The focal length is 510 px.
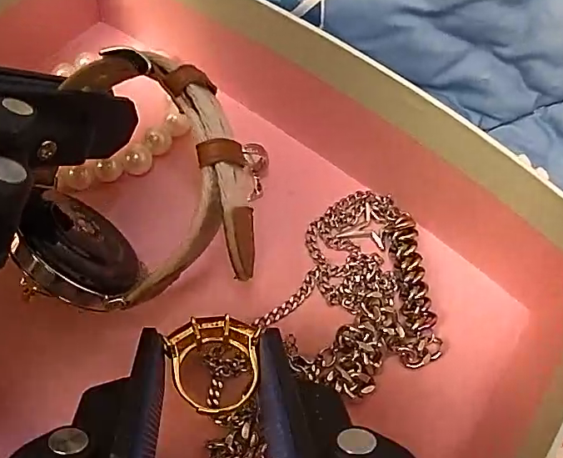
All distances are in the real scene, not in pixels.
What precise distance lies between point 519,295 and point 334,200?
6.7 cm

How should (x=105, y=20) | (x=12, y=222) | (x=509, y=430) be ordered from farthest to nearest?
(x=105, y=20) > (x=509, y=430) > (x=12, y=222)

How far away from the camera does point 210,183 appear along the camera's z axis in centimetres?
11.0

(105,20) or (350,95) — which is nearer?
(350,95)

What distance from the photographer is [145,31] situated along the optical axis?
0.560ft

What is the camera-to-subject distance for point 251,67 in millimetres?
154

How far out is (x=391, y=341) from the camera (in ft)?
0.462

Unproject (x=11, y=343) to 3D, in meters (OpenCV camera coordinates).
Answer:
(-0.075, 0.033, 0.128)

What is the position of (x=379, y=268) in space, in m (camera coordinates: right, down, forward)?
(0.029, 0.012, 0.150)

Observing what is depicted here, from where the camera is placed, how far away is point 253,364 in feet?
0.436

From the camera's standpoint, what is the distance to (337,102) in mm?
143

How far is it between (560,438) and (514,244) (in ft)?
0.206

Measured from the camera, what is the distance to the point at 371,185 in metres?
0.161

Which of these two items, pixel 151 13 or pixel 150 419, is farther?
pixel 151 13

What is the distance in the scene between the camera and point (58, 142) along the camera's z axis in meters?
0.107

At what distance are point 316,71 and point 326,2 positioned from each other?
2.35 inches

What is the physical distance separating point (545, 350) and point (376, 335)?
48mm
